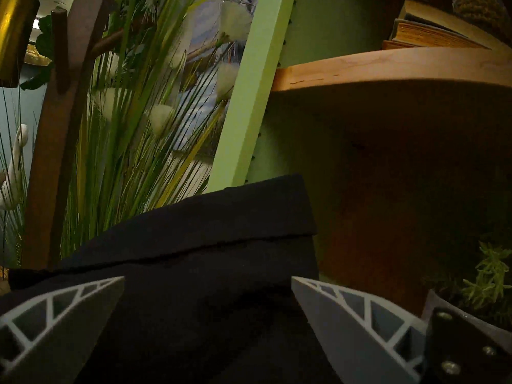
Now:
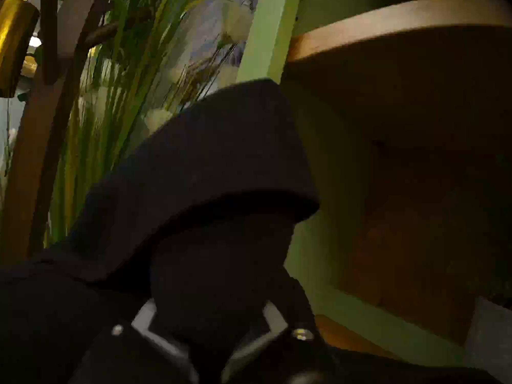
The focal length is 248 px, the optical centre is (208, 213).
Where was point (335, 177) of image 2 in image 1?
[316, 179]
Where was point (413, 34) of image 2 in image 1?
[374, 82]
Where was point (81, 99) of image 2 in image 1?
[89, 96]
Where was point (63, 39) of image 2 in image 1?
[73, 51]
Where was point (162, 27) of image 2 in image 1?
[165, 27]
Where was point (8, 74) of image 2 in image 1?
[11, 65]
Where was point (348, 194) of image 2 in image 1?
[329, 192]
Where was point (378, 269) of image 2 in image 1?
[353, 257]
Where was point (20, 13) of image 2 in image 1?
[20, 5]
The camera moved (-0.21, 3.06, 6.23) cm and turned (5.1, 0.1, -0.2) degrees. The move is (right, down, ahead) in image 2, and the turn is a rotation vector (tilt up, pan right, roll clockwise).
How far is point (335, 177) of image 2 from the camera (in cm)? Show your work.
Match in image 1: (316, 179)
Lens distortion: small
With the camera's turn undone = (316, 179) rotated by (-5.1, -0.1, 0.2) degrees = (315, 202)
Disparity in y = 202 - 177 = 25 px
Pixels from centre = 202 - 213 = -11 px
Depth = (focal length * move down - pixels from centre * move ahead) / disparity = (248 * 3.06 - (-11) * 6.23) / 25 = (758.88 - (-68.53)) / 25 = 827.41 / 25 = 33.1 cm
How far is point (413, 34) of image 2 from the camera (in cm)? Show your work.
Match in image 1: (374, 82)
Lens distortion: too large to triangulate
Estimated depth: about 13.3 cm
